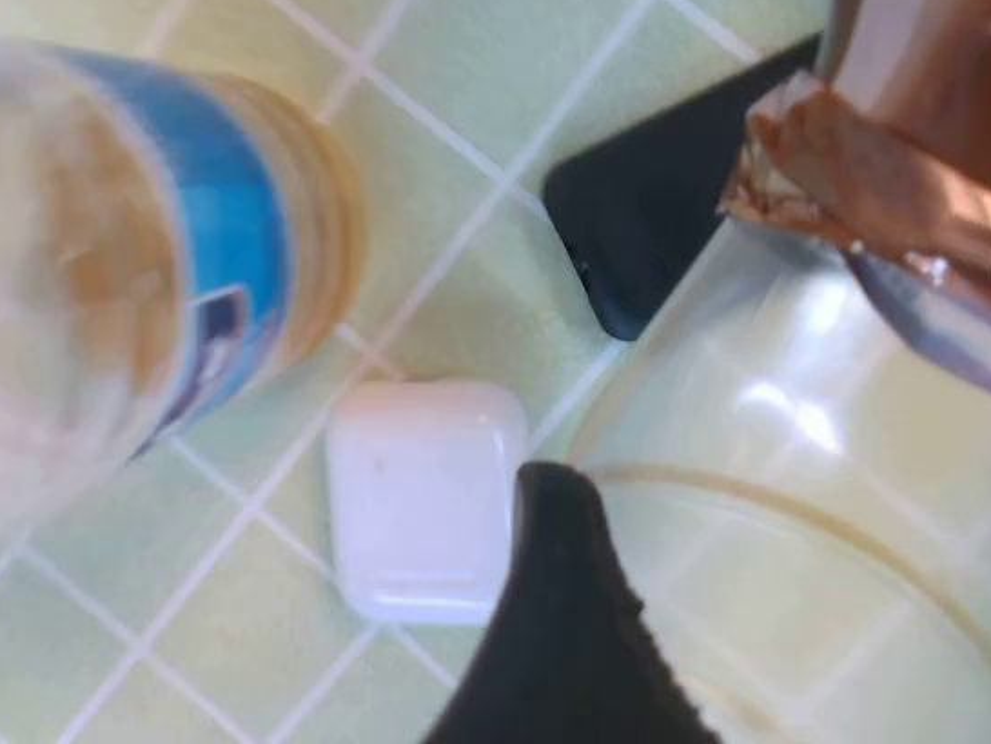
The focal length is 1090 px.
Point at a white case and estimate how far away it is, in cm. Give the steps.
Location: (425, 499)
Endpoints: (420, 623), (427, 382)
Size in pixels = √((427 − 420)² + (623 − 382)²) = 241 px
Physical size ≈ 5.2 cm
Distance from the camera = focal length × physical size ÷ size in pixels = 1090 × 5.2 ÷ 241 = 23.5 cm
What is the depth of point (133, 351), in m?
0.13
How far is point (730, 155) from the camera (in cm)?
20.8
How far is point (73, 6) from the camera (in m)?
0.25
